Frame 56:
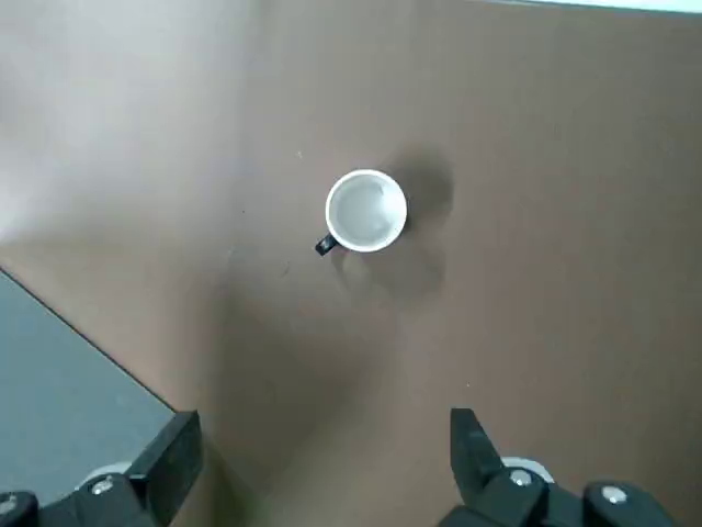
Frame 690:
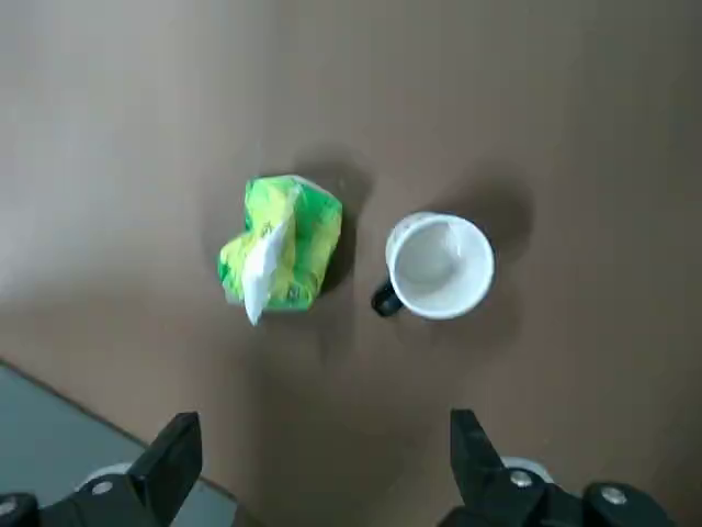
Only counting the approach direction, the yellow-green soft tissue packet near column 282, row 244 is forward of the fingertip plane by 9.5 in.
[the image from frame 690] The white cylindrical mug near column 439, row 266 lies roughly 13.3 in from the fingertips.
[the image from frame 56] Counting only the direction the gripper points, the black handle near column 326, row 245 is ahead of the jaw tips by 14.6 in.
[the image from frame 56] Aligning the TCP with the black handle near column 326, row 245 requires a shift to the left.
